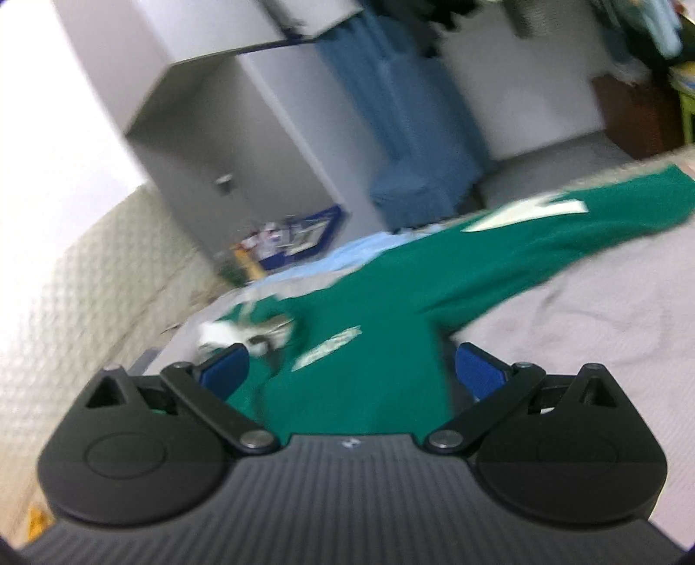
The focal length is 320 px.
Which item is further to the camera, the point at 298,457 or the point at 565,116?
the point at 565,116

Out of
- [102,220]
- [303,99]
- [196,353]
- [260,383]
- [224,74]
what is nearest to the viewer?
[260,383]

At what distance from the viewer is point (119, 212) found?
941 millimetres

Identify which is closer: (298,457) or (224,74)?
(298,457)

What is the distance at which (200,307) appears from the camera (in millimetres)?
1141

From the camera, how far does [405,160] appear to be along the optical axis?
1.780 meters

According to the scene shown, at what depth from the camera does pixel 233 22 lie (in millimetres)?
1004

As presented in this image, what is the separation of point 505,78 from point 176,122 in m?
1.786

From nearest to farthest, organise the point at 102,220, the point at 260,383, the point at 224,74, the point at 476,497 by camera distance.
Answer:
the point at 476,497 → the point at 260,383 → the point at 102,220 → the point at 224,74

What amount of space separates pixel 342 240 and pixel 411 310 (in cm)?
93.7

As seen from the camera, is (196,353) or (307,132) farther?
(307,132)

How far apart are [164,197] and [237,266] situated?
1.458 ft

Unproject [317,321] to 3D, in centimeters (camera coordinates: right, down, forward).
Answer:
(-5.7, 8.1, 51.2)

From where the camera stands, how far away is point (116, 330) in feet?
2.767

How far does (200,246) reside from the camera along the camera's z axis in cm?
122.0

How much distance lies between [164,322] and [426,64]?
4.847ft

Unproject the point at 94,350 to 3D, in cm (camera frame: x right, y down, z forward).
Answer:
(-82.8, 25.5, 76.3)

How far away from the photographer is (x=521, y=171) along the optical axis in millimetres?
1743

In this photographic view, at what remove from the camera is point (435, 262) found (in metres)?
0.426

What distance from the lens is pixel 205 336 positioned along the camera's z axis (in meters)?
0.614

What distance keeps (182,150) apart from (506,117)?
71.12 inches

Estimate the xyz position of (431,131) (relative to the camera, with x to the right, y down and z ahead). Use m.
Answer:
(0.323, -0.572, 1.211)

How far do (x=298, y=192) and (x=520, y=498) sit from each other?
144.1cm
